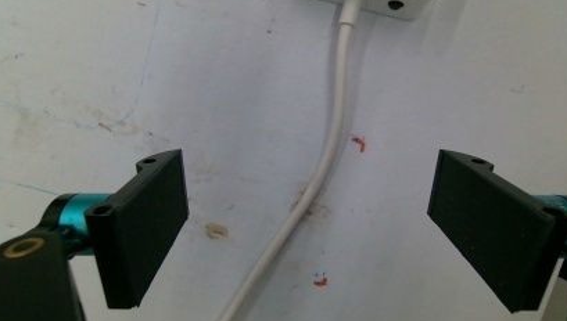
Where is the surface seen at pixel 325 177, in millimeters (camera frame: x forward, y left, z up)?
(196, -27, -11)

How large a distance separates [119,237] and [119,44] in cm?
18.1

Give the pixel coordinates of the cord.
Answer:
[318, 177]

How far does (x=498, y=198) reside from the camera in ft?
0.250

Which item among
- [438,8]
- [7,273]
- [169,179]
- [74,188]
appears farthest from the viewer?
[74,188]

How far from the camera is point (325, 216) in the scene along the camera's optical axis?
0.200 meters

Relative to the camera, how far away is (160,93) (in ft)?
0.663

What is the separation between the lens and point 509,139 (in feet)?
0.620

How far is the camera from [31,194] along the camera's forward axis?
0.213 meters

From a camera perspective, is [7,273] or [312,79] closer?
[7,273]

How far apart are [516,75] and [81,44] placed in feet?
0.934

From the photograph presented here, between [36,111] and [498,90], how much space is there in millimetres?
309

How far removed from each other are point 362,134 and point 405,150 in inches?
1.15

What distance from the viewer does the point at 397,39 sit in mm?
189

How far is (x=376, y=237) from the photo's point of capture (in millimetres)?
198

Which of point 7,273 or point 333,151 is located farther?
point 333,151

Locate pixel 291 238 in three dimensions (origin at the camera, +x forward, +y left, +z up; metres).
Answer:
(0.202, -0.006, -0.053)

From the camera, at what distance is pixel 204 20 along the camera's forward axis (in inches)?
7.75
